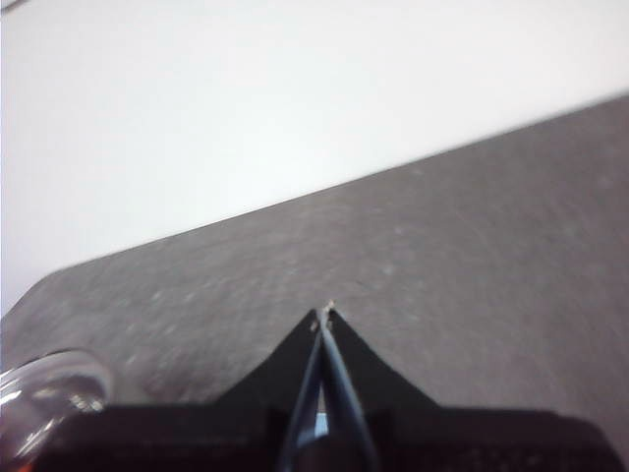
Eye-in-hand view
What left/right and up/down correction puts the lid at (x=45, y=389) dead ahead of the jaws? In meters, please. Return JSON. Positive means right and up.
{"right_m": -0.274, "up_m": -0.231}
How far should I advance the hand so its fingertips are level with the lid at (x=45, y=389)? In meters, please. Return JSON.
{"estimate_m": 0.240}
